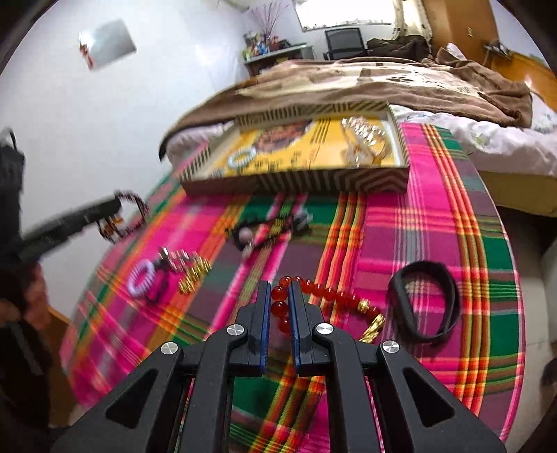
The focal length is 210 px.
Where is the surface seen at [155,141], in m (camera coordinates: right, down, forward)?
(-0.885, -0.675, 1.283)

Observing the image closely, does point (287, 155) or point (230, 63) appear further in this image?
point (230, 63)

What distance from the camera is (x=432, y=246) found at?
153 mm

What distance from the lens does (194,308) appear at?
0.622 ft

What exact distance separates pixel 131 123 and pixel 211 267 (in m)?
1.482

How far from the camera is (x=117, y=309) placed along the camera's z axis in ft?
0.712

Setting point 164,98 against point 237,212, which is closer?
point 237,212

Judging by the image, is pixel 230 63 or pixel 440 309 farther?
pixel 230 63

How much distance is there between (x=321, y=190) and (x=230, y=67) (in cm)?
240.9

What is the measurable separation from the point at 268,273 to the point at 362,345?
0.129 m

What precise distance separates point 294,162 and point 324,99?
48.7 centimetres

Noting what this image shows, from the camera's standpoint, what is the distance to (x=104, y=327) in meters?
0.202

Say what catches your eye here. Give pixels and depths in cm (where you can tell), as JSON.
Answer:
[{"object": "red bead bracelet", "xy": [327, 294]}, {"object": "lilac coil band", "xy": [140, 278]}, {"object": "black band", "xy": [426, 299]}, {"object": "plaid-covered table", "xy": [434, 223], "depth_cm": 16.6}]

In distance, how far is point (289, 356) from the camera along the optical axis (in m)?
0.137

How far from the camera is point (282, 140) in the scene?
0.353 metres

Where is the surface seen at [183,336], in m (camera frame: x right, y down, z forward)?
(-0.087, 0.096, 0.171)

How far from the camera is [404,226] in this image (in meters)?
0.177

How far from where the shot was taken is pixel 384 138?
20.5cm
